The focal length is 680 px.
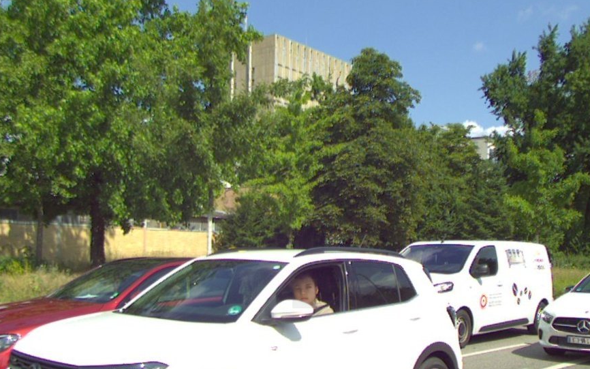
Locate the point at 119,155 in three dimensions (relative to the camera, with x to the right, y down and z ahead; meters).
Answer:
(-4.26, -0.67, 16.37)

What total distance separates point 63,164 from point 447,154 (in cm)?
3195

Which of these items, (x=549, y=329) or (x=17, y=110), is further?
(x=17, y=110)

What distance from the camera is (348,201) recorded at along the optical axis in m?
33.7

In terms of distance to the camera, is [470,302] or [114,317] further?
[470,302]

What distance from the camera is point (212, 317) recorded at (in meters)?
4.40

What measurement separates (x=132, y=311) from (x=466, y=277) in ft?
26.7

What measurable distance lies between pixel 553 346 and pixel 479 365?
5.90ft

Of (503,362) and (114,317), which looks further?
(503,362)

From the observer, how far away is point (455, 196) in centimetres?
4708

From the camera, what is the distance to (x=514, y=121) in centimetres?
5106

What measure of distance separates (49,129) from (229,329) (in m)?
13.1

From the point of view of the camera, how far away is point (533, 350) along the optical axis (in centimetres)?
1105

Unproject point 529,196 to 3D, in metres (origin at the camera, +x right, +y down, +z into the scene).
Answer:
(7.54, 0.40, 22.35)

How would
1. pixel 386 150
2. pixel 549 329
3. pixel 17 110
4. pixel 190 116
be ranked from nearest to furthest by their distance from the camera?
pixel 549 329 < pixel 190 116 < pixel 17 110 < pixel 386 150

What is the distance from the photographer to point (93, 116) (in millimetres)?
16301

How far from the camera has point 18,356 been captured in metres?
4.34

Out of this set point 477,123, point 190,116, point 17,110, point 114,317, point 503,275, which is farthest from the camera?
point 477,123

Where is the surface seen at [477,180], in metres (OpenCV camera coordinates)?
(13.71, -0.18, 52.29)

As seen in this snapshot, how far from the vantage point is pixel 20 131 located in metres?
16.2

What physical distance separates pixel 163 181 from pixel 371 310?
1258 centimetres

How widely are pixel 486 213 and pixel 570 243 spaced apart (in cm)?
1144

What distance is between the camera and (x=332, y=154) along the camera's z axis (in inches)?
1357
